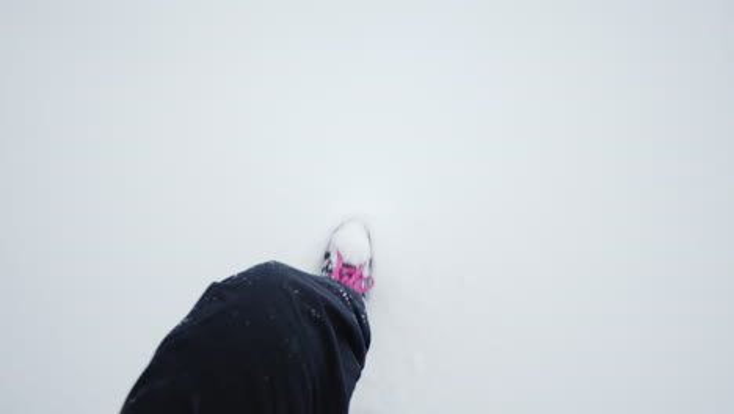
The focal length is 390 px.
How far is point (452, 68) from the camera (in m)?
0.967
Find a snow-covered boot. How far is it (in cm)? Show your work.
Position in the image: (350, 256)
Endpoints: (347, 221), (356, 292)
Span in the image = √((356 - 347)² + (292 - 221)²) = 72 px
Real span ≈ 15.0 cm
Depth = focal length × real span / span in the image = 390 × 15.0 / 72 = 81.2 cm
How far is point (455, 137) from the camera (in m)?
0.935
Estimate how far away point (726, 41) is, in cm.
101.3
